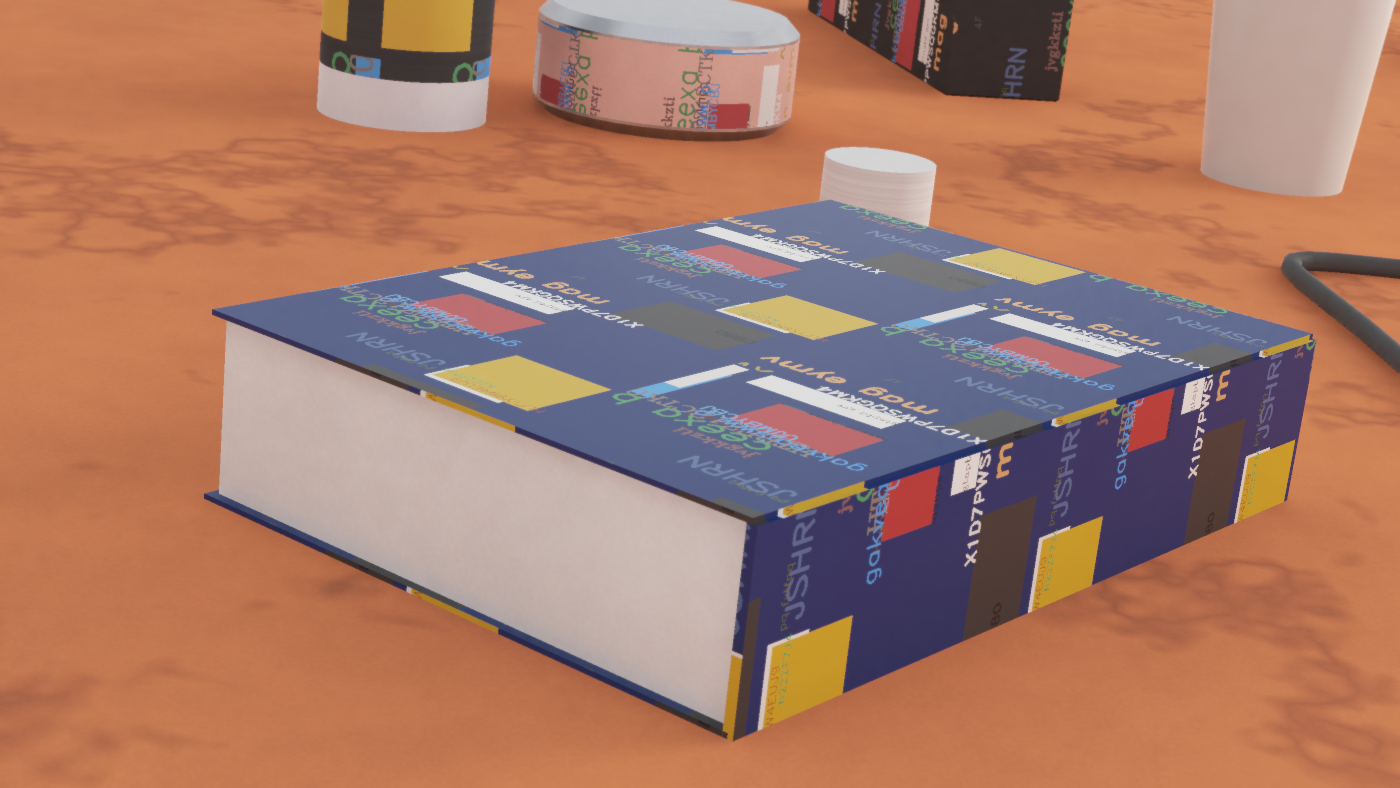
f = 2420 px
Question: How much distance lies between the book at pixel (753, 444) and the can at pixel (667, 67), point to point?
Answer: approximately 391 millimeters

Question: Tell me the distance between point (429, 486) and point (1347, 19).
Answer: approximately 461 millimeters

Question: ok so point (1347, 19) and the book at pixel (753, 444), which one is further away from the camera in this shot
Answer: point (1347, 19)

